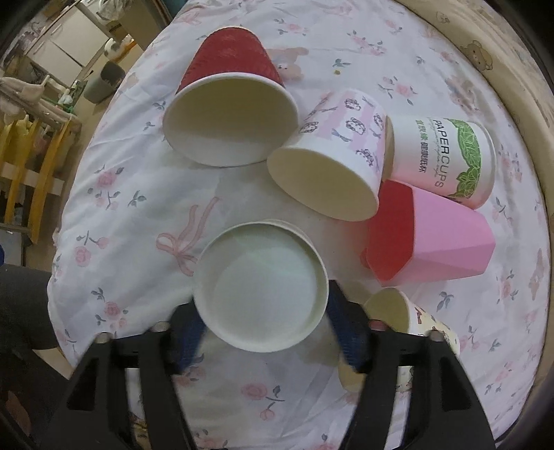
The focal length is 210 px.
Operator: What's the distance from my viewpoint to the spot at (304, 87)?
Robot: Approx. 6.6 in.
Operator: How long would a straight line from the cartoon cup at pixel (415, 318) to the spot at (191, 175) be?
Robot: Approx. 7.4 in.
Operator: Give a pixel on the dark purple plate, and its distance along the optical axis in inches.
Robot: I can't tell, because I don't see any dark purple plate.
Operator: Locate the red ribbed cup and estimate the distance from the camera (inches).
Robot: (228, 104), 4.1 in
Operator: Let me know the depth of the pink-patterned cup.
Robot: Approx. 3.7 in.
